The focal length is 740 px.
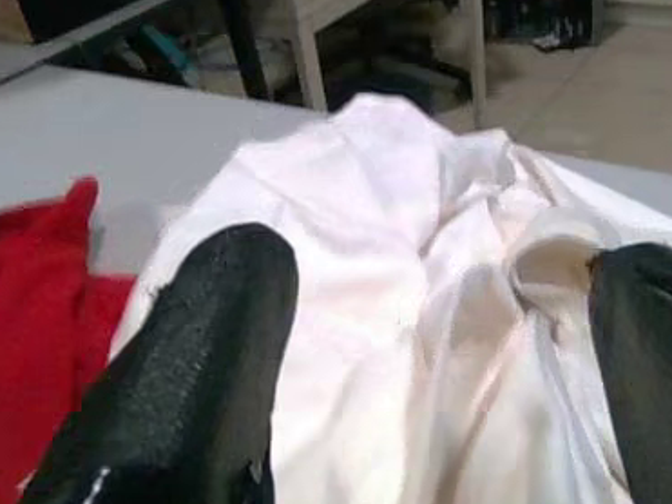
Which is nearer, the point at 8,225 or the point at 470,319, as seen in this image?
the point at 470,319

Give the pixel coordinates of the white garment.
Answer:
(417, 372)

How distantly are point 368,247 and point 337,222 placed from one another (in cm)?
2.4

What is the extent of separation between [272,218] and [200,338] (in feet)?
0.759

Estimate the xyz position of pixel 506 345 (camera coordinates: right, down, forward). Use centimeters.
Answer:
(4.4, 2.4, 18.8)

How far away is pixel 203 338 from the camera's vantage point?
71mm

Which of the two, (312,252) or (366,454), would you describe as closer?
(366,454)

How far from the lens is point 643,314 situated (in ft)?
0.260

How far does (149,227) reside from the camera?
0.409 metres

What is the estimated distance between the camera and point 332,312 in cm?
25.4

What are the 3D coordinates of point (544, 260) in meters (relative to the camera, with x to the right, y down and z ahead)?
(0.075, 0.003, 0.260)

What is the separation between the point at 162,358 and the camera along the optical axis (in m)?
0.069

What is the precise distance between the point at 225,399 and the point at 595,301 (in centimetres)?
5.6

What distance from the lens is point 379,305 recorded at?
0.832 ft

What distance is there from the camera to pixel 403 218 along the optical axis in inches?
12.00

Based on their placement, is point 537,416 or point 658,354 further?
point 537,416

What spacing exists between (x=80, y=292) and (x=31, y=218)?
0.089 meters

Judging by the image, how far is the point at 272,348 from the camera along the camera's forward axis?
8.9cm
